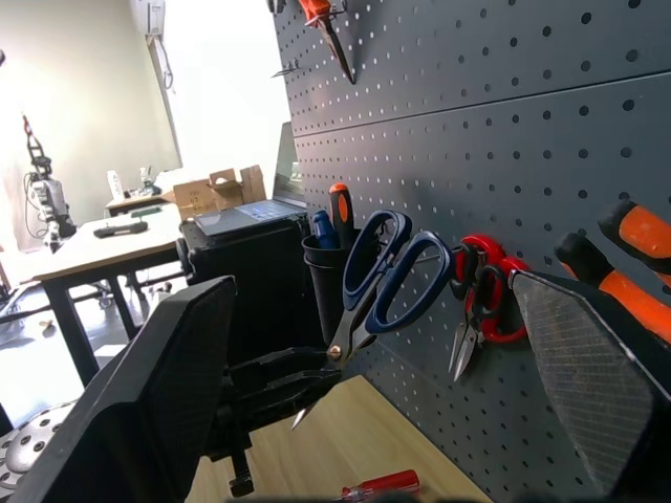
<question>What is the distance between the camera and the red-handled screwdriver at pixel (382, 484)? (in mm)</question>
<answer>It's 440mm away.</answer>
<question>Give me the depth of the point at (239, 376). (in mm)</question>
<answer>About 271mm.</answer>
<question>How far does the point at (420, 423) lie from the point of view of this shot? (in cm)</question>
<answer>Around 51.6cm.</answer>
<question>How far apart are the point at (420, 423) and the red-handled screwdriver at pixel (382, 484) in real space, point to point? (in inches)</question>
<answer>approx 4.0in</answer>
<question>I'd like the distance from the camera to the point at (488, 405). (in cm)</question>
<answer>Estimated at 37.6cm.</answer>
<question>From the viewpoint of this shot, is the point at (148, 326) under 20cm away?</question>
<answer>Yes</answer>
